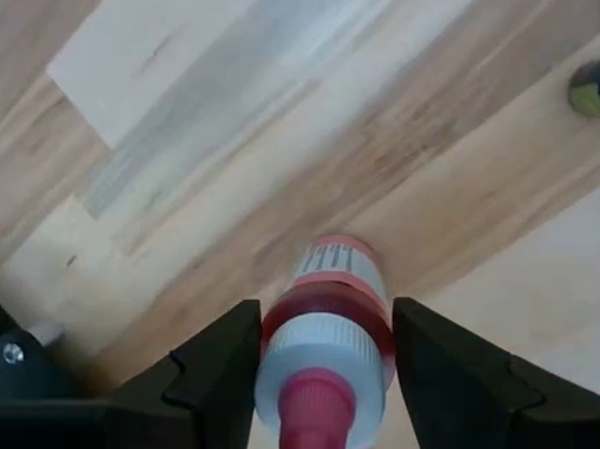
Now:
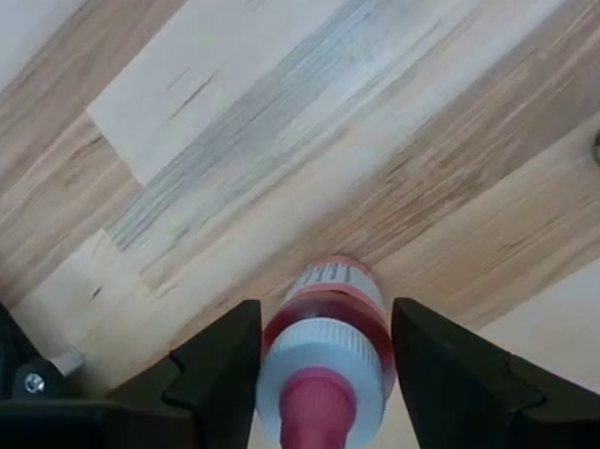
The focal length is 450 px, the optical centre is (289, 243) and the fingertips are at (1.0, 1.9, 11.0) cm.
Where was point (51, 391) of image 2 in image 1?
[31, 361]
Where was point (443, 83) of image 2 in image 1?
[414, 29]
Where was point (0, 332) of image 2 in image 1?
out of view
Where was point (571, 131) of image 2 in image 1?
[546, 75]
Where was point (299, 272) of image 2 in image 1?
[275, 232]
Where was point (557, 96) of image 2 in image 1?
[531, 39]
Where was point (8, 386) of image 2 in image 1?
out of view
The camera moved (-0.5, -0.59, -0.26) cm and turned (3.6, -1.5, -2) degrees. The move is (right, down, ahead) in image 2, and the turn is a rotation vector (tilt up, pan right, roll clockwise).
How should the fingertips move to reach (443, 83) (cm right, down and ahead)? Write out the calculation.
Match in image 1: (414, 29)
Lens distortion: small, but there's too little parallax to triangulate reliably
Depth ≈ 16.4 cm
Right of the camera = (x - centre x) · depth / focal length = (443 - 289) · 16.4 / 450 = 5.6 cm
Down from the camera = (y - centre y) · depth / focal length = (83 - 243) · 16.4 / 450 = -5.8 cm
From the fingertips = (right, down, depth) - fingertips = (5.6, -5.8, 16.4) - (1.0, 1.9, 11.0) = (4.6, -7.7, 5.4) cm
If I closed now, would that point be between the fingertips? no
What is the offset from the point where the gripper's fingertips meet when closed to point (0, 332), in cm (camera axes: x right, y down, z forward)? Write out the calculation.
Match in image 1: out of view, so can't triangulate
Depth ≈ 20.1 cm
Right of the camera ≈ -13.1 cm
Down from the camera ≈ 4.0 cm
From the fingertips = (right, down, depth) - fingertips = (-13.1, 4.0, 20.1) - (1.0, 1.9, 11.0) = (-14.1, 2.1, 9.1) cm
If I closed now, would that point be between the fingertips? no
